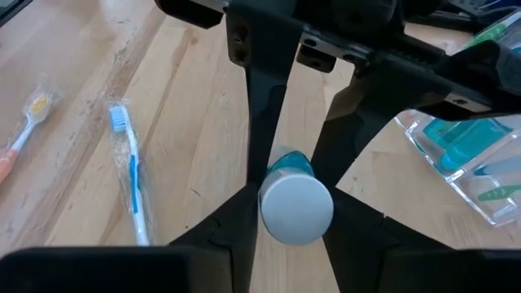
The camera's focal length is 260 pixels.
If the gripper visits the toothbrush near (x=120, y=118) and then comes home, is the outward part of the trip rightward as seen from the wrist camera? no
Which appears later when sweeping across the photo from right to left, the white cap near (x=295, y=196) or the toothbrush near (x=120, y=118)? the toothbrush
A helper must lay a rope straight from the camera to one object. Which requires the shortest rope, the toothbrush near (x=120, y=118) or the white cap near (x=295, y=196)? the white cap
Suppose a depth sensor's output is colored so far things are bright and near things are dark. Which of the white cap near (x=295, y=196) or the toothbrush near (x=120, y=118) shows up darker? the white cap
